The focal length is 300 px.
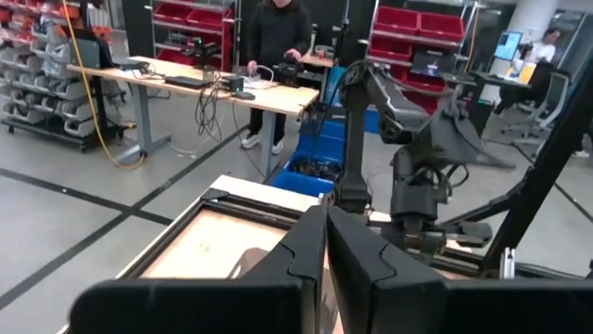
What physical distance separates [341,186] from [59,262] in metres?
1.741

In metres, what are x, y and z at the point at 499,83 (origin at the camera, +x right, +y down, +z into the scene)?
(2.197, -0.946, 3.246)

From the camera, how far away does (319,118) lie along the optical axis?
243.8 centimetres

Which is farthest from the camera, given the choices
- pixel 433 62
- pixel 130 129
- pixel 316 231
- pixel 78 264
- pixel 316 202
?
pixel 433 62

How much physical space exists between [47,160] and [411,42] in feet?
13.709

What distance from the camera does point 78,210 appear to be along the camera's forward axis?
200.9 centimetres

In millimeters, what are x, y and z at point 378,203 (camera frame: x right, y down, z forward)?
(690, 294, 2601)

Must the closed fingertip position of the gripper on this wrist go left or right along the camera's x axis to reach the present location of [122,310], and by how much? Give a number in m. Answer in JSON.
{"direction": "left", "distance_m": 0.031}

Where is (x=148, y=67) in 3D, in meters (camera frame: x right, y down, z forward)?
(-1.218, -0.829, 2.415)

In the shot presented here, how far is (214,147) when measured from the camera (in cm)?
313.2

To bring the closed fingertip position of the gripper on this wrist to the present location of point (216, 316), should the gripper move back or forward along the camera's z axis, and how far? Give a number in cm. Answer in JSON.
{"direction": "back", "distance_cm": 7.4}

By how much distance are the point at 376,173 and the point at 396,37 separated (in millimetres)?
1988

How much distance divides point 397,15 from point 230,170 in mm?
2995

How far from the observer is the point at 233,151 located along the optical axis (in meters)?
3.084

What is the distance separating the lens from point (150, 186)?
7.784 ft

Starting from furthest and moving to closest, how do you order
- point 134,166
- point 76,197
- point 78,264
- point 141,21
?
point 141,21 > point 134,166 > point 76,197 > point 78,264

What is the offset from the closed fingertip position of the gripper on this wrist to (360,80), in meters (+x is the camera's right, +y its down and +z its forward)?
(0.124, -0.212, 0.538)

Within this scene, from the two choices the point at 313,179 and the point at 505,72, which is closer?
the point at 313,179

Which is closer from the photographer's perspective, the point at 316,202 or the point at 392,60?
the point at 316,202

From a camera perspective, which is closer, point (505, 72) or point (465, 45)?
point (505, 72)

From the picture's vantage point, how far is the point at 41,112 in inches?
103.55

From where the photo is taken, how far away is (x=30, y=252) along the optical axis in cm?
164.2

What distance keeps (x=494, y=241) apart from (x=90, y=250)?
197.5 centimetres

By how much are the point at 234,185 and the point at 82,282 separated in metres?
1.228

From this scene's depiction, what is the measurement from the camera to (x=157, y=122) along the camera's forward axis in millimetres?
3516

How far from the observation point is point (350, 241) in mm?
77

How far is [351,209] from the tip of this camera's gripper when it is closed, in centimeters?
60.8
